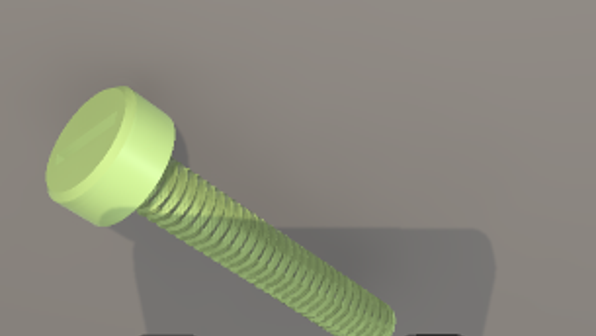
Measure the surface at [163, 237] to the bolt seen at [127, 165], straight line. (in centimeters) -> approx. 4.0 centimeters
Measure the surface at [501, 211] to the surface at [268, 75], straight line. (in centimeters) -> approx. 5.0 centimeters
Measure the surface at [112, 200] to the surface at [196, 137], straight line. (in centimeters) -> approx. 2.2 centimeters
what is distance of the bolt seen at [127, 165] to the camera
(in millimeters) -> approx. 127 millimeters
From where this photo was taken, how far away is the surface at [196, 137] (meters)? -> approx. 0.147 meters
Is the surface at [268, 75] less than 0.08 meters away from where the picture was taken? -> no
